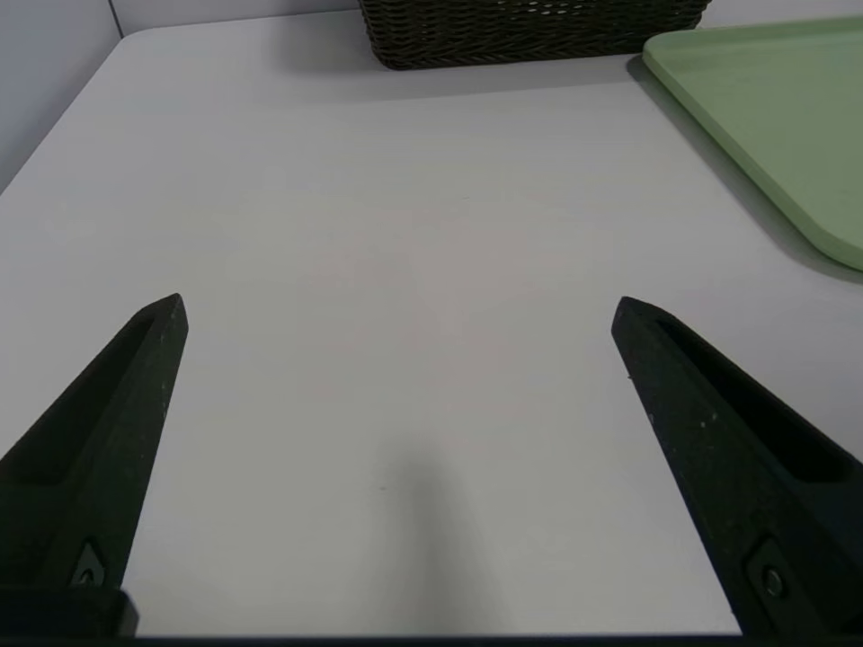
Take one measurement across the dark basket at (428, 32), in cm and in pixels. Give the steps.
Physical span ≈ 21.0 cm
Opposite edges: (368, 34), (654, 34)
Span in the image = 654 - 368 = 286 px
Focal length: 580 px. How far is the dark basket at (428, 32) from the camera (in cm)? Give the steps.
Distance = focal length · physical span / span in the image = 580 · 21.0 / 286 = 42.6 cm
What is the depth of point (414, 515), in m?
0.190
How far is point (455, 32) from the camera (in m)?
0.419
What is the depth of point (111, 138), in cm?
41.0
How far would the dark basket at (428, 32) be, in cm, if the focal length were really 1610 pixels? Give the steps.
Distance = focal length · physical span / span in the image = 1610 · 21.0 / 286 = 118.2 cm
